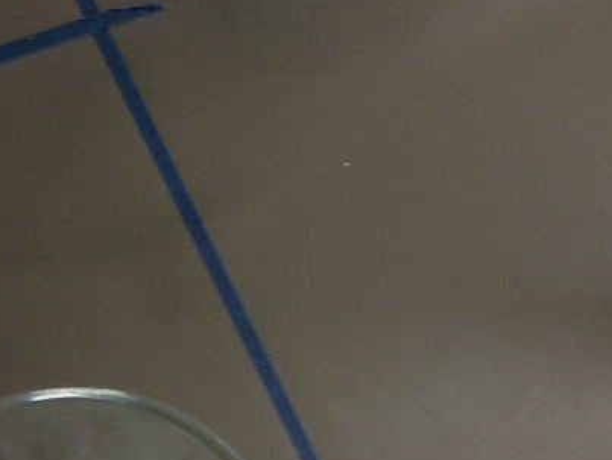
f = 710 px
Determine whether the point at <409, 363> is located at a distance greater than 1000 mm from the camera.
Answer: Nope.
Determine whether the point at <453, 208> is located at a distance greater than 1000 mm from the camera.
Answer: Nope.
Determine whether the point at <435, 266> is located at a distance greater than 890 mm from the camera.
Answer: Nope.
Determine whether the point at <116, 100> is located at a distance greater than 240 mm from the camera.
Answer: Yep.
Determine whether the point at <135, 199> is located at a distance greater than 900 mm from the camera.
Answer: Nope.
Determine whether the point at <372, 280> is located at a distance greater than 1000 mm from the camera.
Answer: Nope.
